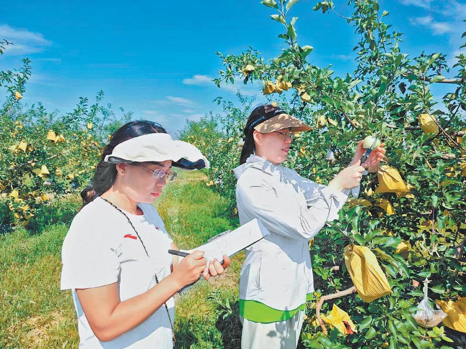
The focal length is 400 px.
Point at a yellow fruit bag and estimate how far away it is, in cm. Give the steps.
Pixel: (366, 273)
Edge pixels: (350, 244), (379, 297)
Size in pixels = √((379 - 350)² + (297 - 244)²) = 60 px
Physical size ≈ 17.1 cm
Depth = focal length × physical size / size in pixels = 400 × 17.1 / 60 = 114.0 cm
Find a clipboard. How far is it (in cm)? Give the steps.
Pixel: (231, 243)
Edge pixels: (178, 292), (263, 224)
Size in pixels = √((263 - 178)² + (292 - 224)²) = 109 px
Physical size ≈ 30.4 cm
Depth = focal length × physical size / size in pixels = 400 × 30.4 / 109 = 111.6 cm
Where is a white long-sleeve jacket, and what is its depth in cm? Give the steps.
Pixel: (287, 230)
Edge pixels: (272, 321), (284, 167)
Size in pixels = √((284 - 272)² + (321 - 167)²) = 154 px
Physical size ≈ 54.9 cm
Depth = focal length × physical size / size in pixels = 400 × 54.9 / 154 = 142.6 cm
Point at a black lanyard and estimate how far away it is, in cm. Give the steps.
Pixel: (147, 253)
Edge pixels: (102, 197), (174, 345)
Size in pixels = √((174 - 102)² + (345 - 197)²) = 165 px
Physical size ≈ 48.3 cm
Depth = focal length × physical size / size in pixels = 400 × 48.3 / 165 = 117.1 cm
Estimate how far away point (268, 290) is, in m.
1.39
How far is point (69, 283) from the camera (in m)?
0.94
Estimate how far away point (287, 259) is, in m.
1.41
